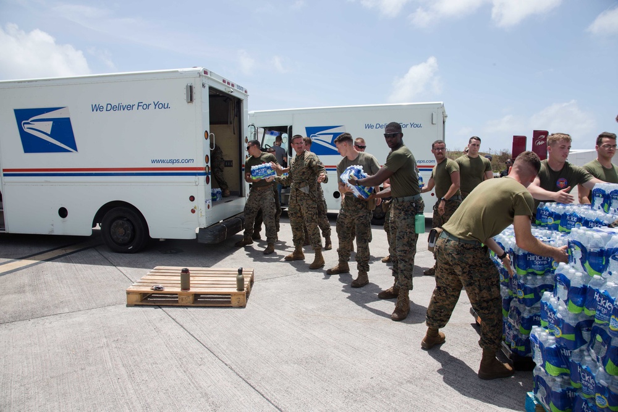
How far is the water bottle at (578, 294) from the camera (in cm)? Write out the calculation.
Edge pixels: (582, 272), (573, 313)
Real size ≈ 24.8 cm
Apparent size = √((582 - 573)² + (313 - 272)²) = 42 px
Focal length ≈ 390 px
Depth = focal length · real size / apparent size = 390 · 24.8 / 42 = 230.3 cm
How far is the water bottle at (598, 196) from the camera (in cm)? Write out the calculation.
Edge pixels: (599, 184), (598, 209)
Real size ≈ 23.3 cm
Apparent size = √((599 - 598)² + (209 - 184)²) = 25 px
Depth = focal length · real size / apparent size = 390 · 23.3 / 25 = 363.5 cm
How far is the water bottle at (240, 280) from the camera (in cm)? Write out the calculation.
Edge pixels: (239, 267), (240, 291)
Real size ≈ 27.6 cm
Apparent size = √((240 - 239)² + (291 - 267)²) = 24 px
Depth = focal length · real size / apparent size = 390 · 27.6 / 24 = 448.5 cm
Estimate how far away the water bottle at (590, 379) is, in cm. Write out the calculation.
Edge pixels: (590, 356), (585, 397)
Real size ≈ 23.7 cm
Apparent size = √((590 - 585)² + (397 - 356)²) = 41 px
Depth = focal length · real size / apparent size = 390 · 23.7 / 41 = 225.4 cm
